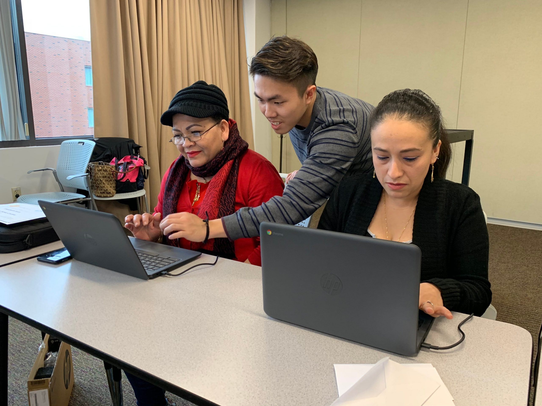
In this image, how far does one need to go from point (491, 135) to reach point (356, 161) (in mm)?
3373

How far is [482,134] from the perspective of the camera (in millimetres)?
4129

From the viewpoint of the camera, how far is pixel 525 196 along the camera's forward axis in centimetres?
404

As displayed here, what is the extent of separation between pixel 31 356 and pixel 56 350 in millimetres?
529

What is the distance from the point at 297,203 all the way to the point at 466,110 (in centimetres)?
365

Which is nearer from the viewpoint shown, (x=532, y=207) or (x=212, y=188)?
(x=212, y=188)

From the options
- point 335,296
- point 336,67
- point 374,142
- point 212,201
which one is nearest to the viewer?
point 335,296

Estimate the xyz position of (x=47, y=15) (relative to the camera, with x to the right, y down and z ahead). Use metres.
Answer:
(-2.00, -1.68, 3.53)

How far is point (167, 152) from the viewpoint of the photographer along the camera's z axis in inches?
165

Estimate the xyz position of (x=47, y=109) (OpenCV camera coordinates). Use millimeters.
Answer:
(-2046, -855, 3623)

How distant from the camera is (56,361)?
57.4 inches

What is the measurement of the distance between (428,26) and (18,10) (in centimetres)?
389

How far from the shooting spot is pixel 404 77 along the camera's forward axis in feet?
14.5

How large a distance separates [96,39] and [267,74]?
113 inches

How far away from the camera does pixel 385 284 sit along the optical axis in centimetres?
75

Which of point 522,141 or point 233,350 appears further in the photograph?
point 522,141

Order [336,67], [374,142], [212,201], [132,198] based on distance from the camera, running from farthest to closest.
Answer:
[336,67] → [132,198] → [212,201] → [374,142]

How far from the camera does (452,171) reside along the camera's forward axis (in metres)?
4.36

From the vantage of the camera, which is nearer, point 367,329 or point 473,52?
point 367,329

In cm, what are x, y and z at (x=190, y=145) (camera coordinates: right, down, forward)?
(-30, -21, 147)

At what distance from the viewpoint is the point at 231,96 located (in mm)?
4902

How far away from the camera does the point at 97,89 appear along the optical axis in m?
3.54

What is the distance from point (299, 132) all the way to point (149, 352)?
939mm
